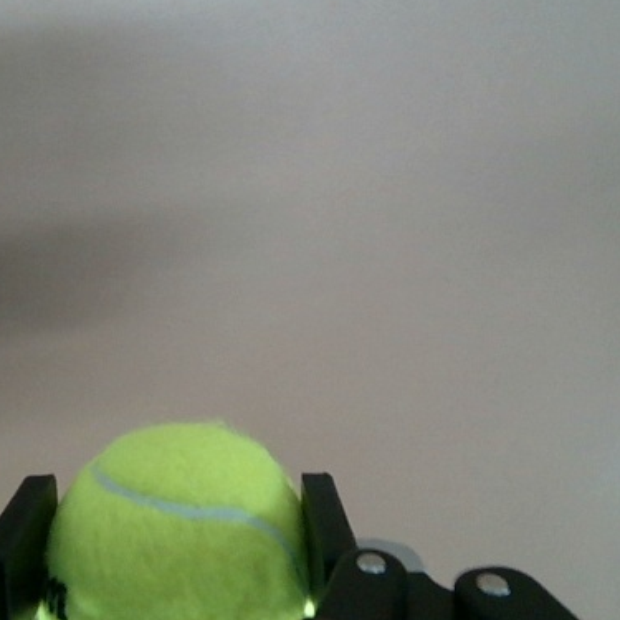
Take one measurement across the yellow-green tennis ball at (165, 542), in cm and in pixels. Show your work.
Actual size ≈ 5.4 cm
Endpoints: (48, 542), (303, 542)
Size in pixels = 303 − 48 = 255 px
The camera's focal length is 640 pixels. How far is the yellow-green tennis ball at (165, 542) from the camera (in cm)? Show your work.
Depth = focal length × actual size / size in pixels = 640 × 5.4 / 255 = 13.6 cm
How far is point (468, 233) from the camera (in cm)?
46.3
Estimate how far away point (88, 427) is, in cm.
48.0
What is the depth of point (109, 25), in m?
0.37
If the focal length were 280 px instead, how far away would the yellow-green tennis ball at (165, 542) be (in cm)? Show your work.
Depth = focal length × actual size / size in pixels = 280 × 5.4 / 255 = 5.9 cm
